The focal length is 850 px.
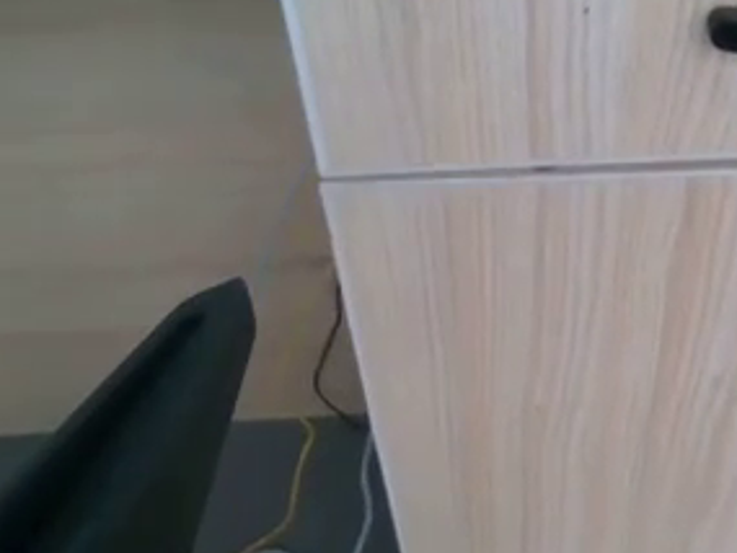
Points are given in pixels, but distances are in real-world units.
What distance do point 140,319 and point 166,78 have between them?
349 mm

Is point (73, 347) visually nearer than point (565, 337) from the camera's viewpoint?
No

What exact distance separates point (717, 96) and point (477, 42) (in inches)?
4.42

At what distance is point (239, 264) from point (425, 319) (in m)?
0.579

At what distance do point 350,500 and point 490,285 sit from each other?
2.418ft

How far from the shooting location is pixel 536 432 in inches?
20.63

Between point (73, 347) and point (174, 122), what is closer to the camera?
point (174, 122)

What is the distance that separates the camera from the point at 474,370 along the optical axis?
0.490m

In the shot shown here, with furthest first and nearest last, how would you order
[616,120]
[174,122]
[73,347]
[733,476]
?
[73,347] → [174,122] → [733,476] → [616,120]

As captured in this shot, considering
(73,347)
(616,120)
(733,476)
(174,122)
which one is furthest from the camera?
(73,347)

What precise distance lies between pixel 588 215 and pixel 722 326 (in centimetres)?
11.1

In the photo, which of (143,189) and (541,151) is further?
(143,189)

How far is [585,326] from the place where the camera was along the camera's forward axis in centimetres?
45.9

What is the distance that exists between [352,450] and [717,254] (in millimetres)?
817

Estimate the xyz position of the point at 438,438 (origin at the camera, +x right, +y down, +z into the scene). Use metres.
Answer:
(0.045, 0.103, 0.532)

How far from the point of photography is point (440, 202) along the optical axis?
41.3 centimetres

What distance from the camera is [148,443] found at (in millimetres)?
91

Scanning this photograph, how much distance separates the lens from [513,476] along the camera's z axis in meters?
0.557

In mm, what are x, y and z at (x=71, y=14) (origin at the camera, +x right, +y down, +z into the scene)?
(-252, -227, 813)

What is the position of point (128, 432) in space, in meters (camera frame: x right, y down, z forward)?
(-0.024, 0.016, 0.092)

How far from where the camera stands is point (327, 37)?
1.158 feet

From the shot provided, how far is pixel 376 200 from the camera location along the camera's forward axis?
415mm

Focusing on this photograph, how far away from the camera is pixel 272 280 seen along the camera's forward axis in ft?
3.392
